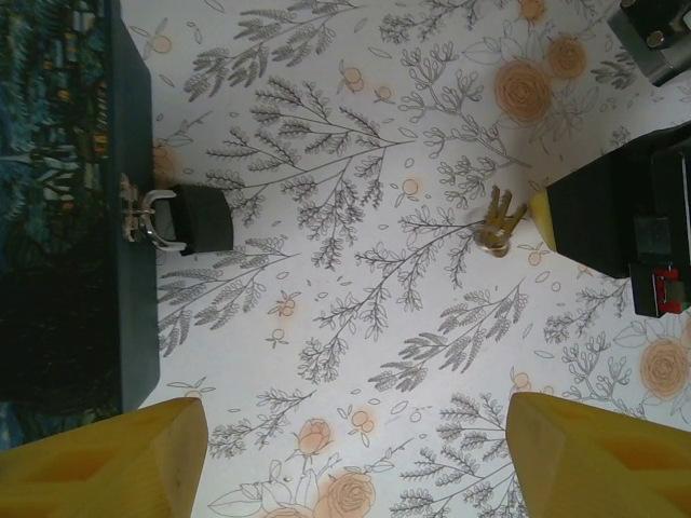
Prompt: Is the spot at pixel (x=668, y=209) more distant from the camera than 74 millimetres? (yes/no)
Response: yes

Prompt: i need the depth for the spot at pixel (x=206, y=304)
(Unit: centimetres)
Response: 21.2

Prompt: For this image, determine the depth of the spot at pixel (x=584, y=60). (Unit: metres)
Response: 0.268

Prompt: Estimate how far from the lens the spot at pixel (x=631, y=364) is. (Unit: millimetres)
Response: 268

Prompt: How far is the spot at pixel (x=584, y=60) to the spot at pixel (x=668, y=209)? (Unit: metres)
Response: 0.166

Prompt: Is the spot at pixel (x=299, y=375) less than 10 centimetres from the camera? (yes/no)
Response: no

